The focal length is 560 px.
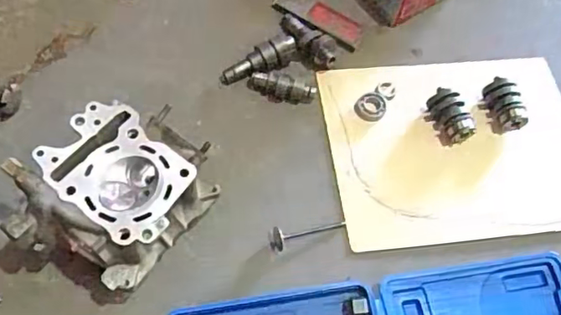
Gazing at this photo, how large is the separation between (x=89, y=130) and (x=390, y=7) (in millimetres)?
394

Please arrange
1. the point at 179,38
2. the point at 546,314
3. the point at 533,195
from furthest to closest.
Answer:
the point at 179,38, the point at 533,195, the point at 546,314

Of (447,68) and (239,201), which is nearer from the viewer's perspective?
(239,201)

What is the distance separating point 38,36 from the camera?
2.211 feet

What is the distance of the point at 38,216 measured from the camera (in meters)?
0.481

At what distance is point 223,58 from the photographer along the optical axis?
2.188 ft

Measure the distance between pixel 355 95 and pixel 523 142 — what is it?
196 millimetres

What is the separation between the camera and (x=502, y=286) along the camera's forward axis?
558 mm

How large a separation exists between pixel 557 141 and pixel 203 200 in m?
0.404

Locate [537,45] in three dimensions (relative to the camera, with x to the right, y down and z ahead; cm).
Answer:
(32.8, -14.2, 71.9)

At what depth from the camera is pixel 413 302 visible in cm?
53.9

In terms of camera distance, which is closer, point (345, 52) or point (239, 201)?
point (239, 201)

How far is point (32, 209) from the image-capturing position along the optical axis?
48.3 cm

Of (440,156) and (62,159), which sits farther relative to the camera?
(440,156)

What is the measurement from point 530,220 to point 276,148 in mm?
283

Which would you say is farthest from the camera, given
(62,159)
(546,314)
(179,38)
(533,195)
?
(179,38)

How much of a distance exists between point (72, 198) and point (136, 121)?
90 mm

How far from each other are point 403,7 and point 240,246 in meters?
0.355

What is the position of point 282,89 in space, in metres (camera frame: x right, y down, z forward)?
(0.002, -0.078, 0.642)

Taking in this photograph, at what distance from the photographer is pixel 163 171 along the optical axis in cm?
49.9

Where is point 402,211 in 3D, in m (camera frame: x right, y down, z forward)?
(0.129, 0.057, 0.595)

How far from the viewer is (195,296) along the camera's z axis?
1.781 feet

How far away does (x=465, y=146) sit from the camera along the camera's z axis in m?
0.637
